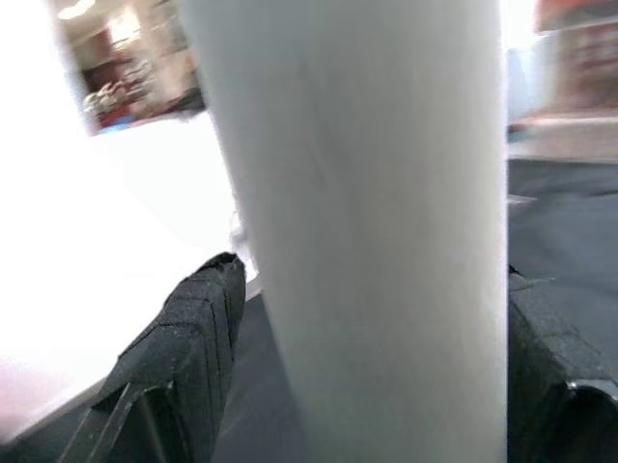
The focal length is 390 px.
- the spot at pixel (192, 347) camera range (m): 0.064
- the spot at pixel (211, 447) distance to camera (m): 0.069
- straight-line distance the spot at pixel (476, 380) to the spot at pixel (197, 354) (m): 0.045
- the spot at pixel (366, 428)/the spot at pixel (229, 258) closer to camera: spot at pixel (366, 428)
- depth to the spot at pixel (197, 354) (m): 0.065
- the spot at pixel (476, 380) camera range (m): 0.059
